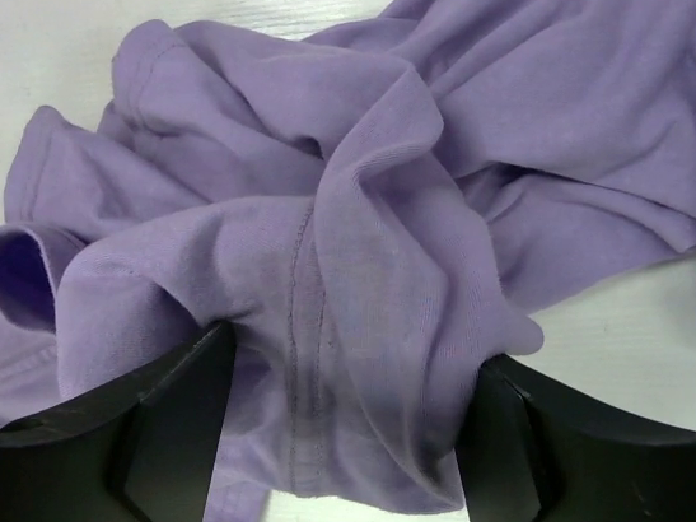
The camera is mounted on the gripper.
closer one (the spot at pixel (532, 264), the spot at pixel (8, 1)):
The spot at pixel (532, 264).
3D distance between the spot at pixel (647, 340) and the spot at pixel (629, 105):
0.102 metres.
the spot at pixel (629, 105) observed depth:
0.171 metres.
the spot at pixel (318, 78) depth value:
0.173 metres.
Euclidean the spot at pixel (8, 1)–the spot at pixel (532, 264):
0.283 metres.
